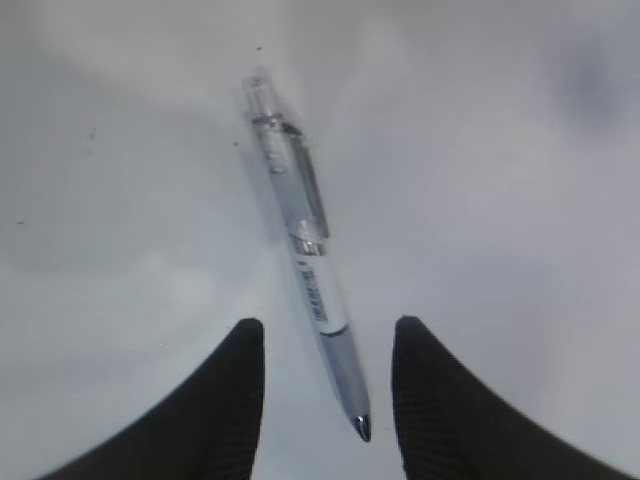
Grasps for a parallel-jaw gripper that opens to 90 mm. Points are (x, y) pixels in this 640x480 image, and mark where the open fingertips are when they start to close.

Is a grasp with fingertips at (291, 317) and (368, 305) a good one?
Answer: Yes

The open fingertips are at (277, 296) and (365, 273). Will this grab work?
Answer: Yes

